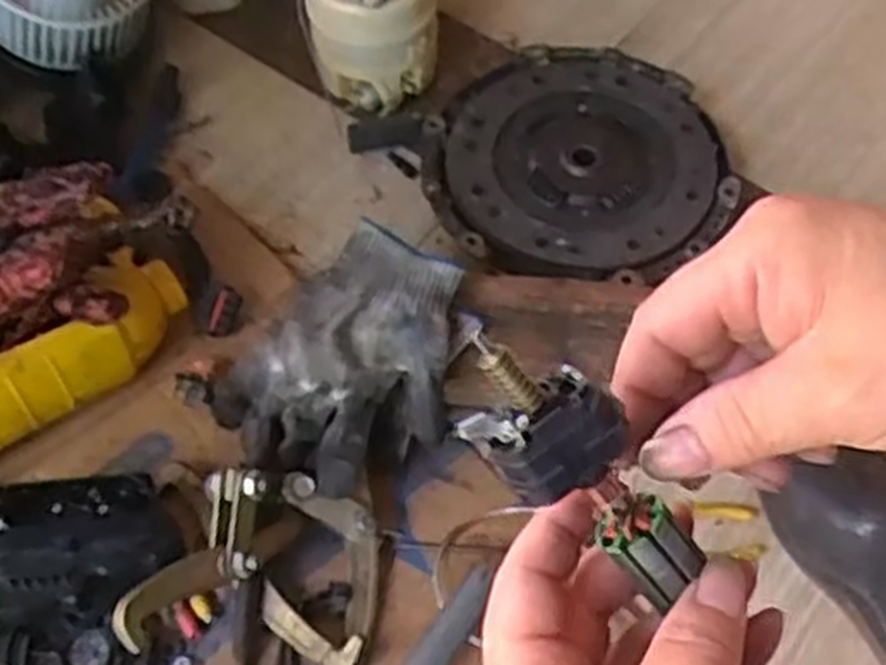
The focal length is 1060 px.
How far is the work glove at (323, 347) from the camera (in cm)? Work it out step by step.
Endpoints: (456, 265), (260, 468)
Real span ~ 19.5 cm
Span in pixels = sqrt((456 - 260)**2 + (468 - 265)**2) = 282 px
Distance from the camera = focal length * real span / span in pixels = 1060 * 19.5 / 282 = 73.3 cm
